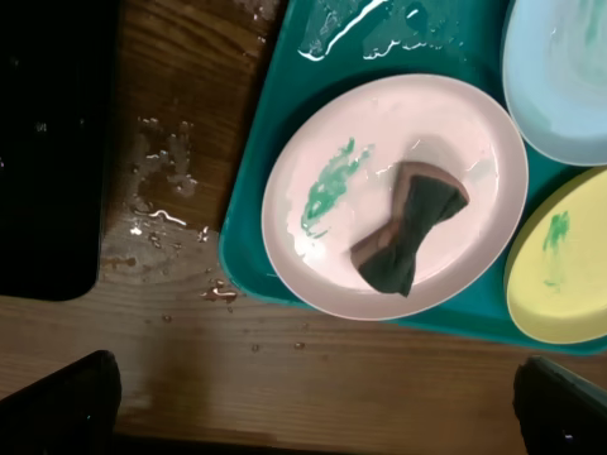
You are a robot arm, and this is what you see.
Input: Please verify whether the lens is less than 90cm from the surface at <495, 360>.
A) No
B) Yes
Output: B
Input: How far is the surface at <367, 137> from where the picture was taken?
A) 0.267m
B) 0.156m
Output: A
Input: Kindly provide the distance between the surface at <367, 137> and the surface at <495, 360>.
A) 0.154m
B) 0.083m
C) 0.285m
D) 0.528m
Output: C
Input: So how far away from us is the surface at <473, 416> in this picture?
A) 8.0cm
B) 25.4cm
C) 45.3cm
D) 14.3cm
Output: C
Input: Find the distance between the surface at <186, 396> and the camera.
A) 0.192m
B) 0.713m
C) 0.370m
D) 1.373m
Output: C
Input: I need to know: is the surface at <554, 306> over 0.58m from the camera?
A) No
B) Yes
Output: A
